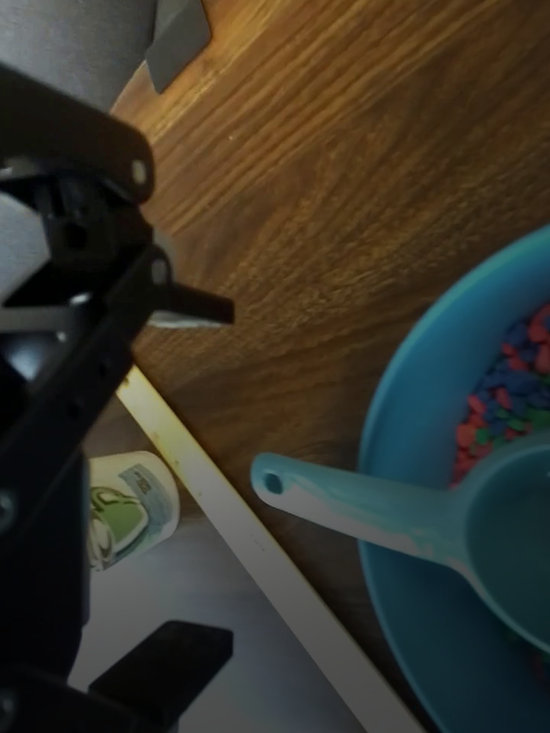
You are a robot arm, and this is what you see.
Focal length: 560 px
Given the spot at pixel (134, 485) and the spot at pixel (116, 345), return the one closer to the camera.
the spot at pixel (116, 345)

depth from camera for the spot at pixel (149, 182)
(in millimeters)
It's roughly 109 millimeters from the lens.

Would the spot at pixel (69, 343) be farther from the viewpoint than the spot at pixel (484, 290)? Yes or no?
No.

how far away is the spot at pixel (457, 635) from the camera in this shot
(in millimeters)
The spot at pixel (457, 635) sits about 191 millimeters away.

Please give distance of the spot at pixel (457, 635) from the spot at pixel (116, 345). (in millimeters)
About 162 millimeters, straight-line.

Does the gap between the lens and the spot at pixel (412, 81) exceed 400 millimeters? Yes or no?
No.

